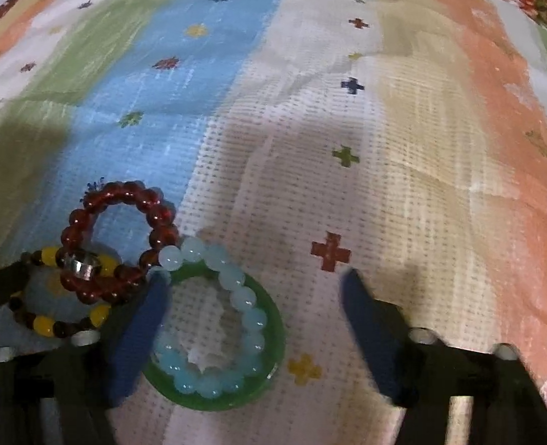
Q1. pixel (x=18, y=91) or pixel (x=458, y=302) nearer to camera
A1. Pixel (x=458, y=302).

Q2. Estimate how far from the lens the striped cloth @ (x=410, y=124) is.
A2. 182 millimeters.

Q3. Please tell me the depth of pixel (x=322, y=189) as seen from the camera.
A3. 164 millimeters.

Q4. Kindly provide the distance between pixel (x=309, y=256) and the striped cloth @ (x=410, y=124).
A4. 113 millimeters.

